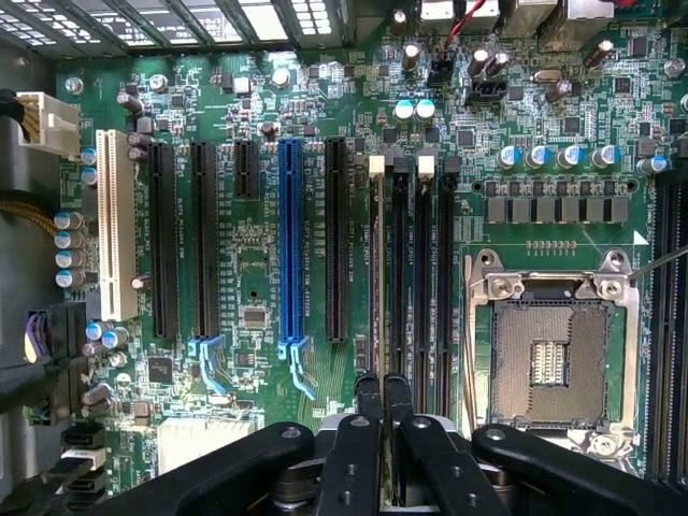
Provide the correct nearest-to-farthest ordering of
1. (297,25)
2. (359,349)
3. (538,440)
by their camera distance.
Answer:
1. (538,440)
2. (297,25)
3. (359,349)

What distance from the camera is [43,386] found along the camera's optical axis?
6.02 inches

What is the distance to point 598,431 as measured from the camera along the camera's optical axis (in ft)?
0.62

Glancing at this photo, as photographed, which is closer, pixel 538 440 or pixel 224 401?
pixel 538 440

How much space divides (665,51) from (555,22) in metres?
0.06

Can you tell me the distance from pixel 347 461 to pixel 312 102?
0.514ft

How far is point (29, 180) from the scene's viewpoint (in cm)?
19.5

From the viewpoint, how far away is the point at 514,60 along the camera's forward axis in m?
0.18

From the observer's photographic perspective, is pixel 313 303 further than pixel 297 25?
Yes

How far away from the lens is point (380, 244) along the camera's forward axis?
7.40 inches

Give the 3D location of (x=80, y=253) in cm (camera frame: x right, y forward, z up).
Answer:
(-12.8, 20.4, 0.5)

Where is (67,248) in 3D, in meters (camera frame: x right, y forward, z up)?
(-0.132, 0.201, 0.007)

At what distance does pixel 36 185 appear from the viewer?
0.650 ft

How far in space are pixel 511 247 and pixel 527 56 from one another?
0.277ft

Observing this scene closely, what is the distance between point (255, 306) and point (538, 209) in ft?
0.44

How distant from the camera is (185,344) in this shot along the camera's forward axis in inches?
8.05

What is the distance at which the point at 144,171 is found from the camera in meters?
0.20
